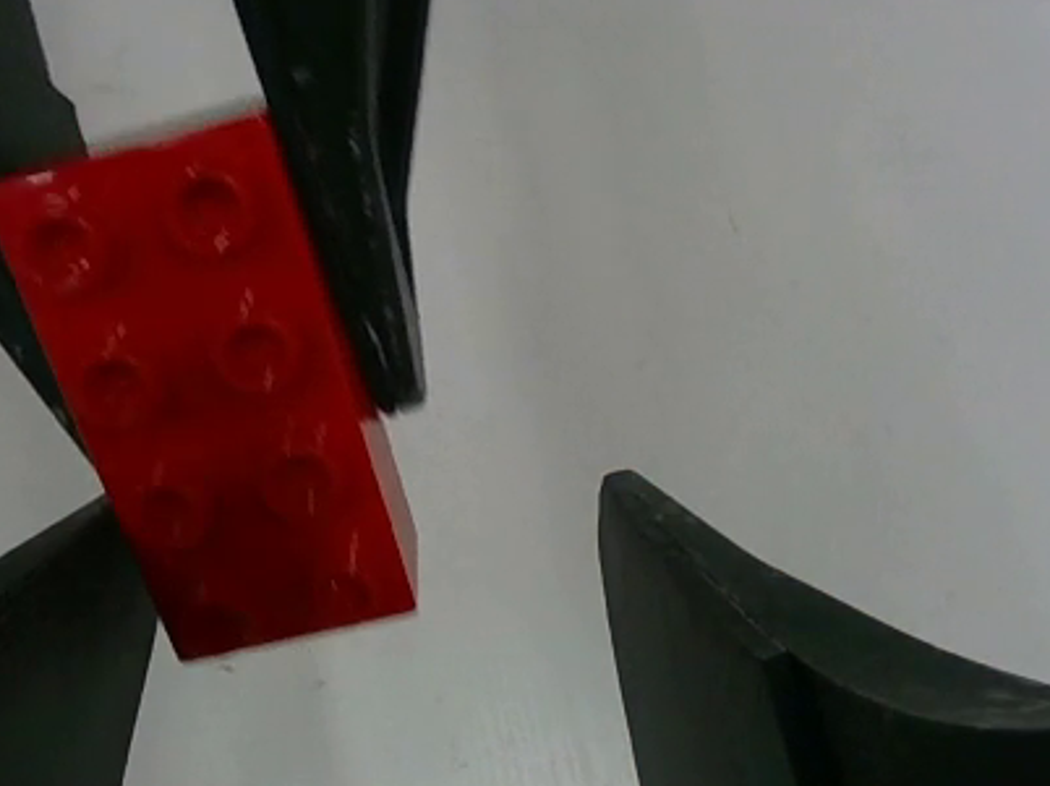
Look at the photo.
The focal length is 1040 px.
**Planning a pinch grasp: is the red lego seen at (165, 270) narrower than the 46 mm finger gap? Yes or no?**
Yes.

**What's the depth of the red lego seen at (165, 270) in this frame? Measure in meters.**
Roughly 0.112 m from the viewpoint.

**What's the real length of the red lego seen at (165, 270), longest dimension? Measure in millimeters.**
61 mm, roughly.

